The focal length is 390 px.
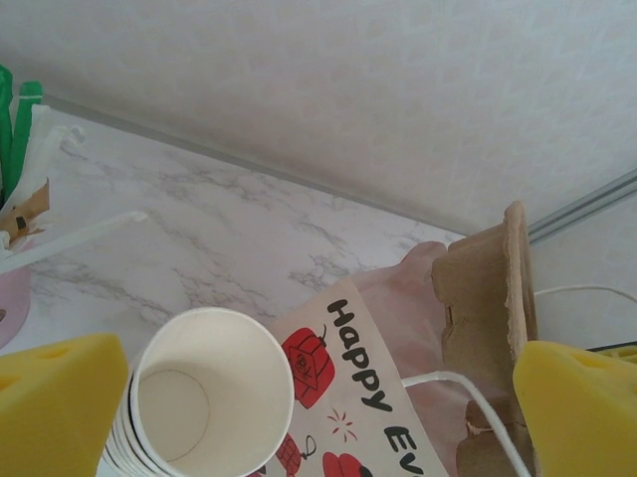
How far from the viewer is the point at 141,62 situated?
450 millimetres

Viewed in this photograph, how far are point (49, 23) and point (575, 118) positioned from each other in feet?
2.307

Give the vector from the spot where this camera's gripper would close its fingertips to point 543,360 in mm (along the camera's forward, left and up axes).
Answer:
(-12, -48, 3)

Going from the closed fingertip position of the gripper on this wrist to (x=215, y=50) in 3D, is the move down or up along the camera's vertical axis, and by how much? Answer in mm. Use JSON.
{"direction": "up", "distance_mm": 244}

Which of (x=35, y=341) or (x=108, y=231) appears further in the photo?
(x=108, y=231)

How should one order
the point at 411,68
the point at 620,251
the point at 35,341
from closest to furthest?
the point at 35,341 < the point at 411,68 < the point at 620,251

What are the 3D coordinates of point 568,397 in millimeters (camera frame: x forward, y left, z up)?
(75, -49, -31)

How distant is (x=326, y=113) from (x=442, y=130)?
0.183 metres

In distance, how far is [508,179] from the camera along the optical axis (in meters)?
0.717

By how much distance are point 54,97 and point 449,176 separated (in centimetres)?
60.4

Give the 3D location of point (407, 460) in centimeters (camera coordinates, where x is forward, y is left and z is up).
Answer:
(20.7, -4.8, -12.0)

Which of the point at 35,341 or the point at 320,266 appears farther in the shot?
the point at 320,266

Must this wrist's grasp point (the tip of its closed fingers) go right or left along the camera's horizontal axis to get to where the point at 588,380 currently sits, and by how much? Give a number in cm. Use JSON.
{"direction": "right", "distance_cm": 4.9}

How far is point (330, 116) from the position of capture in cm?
54.7

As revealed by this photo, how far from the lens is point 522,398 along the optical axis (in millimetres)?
92

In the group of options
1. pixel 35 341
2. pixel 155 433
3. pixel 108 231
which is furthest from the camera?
pixel 108 231

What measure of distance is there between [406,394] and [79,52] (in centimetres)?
48.6

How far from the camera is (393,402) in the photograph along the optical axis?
8.23 inches

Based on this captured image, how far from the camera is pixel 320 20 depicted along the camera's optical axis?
0.423 m

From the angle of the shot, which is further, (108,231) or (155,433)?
(108,231)

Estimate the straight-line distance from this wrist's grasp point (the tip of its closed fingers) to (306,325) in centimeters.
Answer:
15.8

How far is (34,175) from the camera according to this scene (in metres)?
0.219

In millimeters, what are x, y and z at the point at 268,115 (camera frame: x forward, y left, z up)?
(537, 67, 167)

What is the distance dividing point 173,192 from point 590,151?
685 millimetres

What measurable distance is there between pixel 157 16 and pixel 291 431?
0.421m

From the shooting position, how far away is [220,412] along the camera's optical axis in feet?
0.921

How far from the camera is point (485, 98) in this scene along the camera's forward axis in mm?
540
